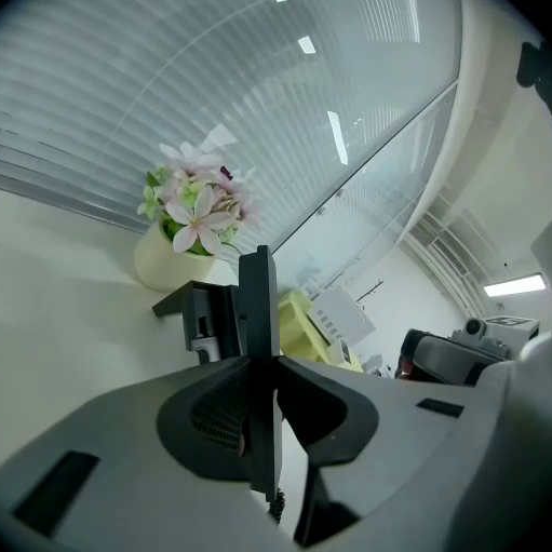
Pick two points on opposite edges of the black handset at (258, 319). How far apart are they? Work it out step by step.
Real span ≈ 7.3 cm
Endpoints: (256, 251), (260, 360)
Span in pixels = √((260 − 256)² + (360 − 251)²) = 109 px
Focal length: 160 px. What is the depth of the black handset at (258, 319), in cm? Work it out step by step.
Distance = focal length × real span / span in pixels = 160 × 7.3 / 109 = 10.7 cm
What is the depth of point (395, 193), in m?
0.817
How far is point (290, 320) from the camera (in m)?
0.766
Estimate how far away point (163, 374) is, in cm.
14.8
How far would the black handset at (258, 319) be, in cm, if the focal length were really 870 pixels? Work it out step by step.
Distance = focal length × real span / span in pixels = 870 × 7.3 / 109 = 58.3 cm
